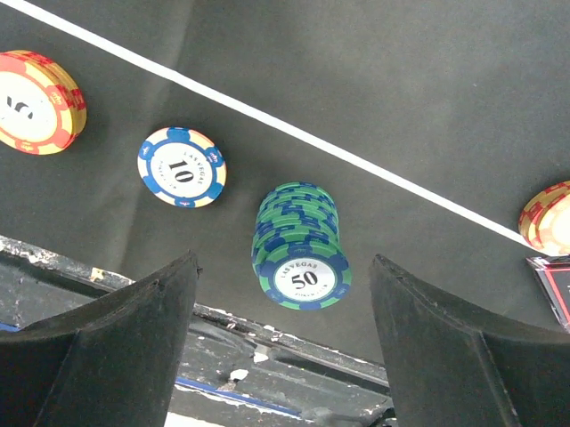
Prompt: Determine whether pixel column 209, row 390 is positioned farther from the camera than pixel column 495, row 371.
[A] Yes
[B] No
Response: A

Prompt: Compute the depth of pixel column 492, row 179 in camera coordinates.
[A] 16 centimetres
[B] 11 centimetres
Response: A

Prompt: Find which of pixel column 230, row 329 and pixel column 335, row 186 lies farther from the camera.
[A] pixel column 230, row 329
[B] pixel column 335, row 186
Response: A

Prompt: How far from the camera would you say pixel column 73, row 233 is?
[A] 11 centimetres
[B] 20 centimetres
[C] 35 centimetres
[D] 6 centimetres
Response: B

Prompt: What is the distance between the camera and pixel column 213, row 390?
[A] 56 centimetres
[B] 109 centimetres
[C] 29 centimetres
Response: C

